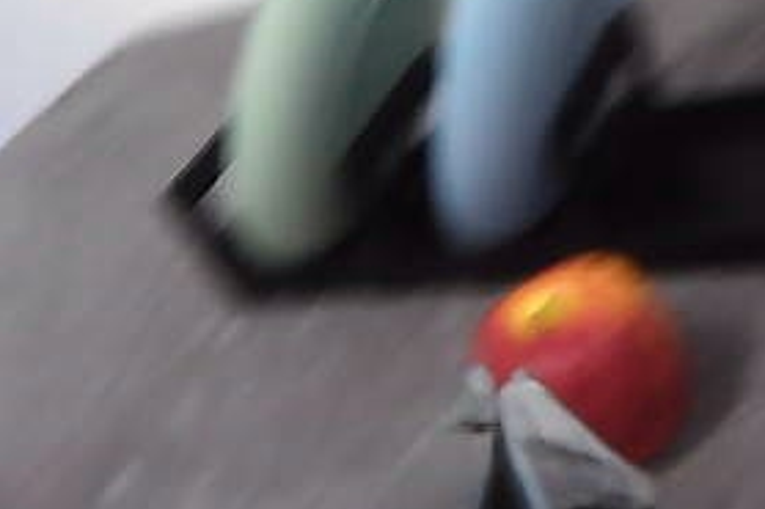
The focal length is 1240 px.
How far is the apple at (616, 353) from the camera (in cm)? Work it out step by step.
Real size ≈ 7.2 cm
Endpoints: (507, 295), (689, 393)
Size in the image = √((689 − 507)² + (393 − 295)²) = 207 px
Depth = focal length × real size ÷ size in the image = 1240 × 7.2 ÷ 207 = 43.1 cm
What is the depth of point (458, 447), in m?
0.112
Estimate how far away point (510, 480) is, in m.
0.110
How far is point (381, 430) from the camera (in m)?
0.518
